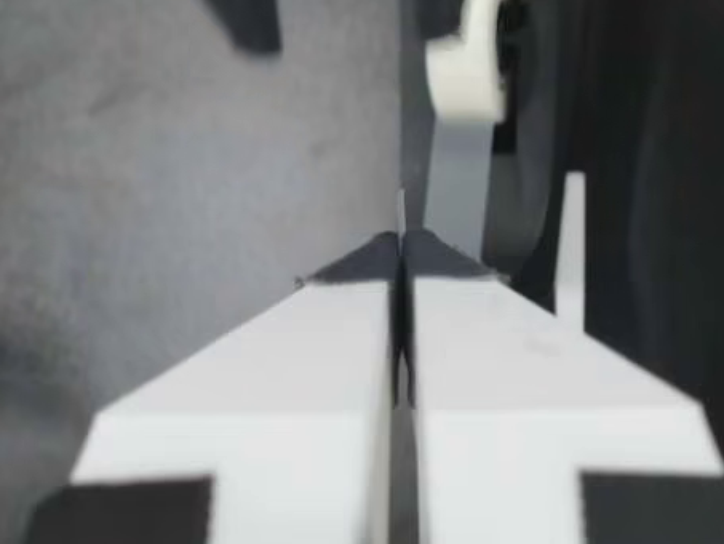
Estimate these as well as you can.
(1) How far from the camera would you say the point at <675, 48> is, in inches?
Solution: Its depth is about 13.8 in.
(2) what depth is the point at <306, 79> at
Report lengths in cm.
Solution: Roughly 40.0 cm.
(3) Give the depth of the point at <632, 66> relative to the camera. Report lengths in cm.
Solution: The depth is 35.6 cm.
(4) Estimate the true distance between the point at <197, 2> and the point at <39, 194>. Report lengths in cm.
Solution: The distance is about 10.7 cm.
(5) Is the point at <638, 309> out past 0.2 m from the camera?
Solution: Yes
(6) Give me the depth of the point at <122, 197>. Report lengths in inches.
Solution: 16.8 in, roughly.
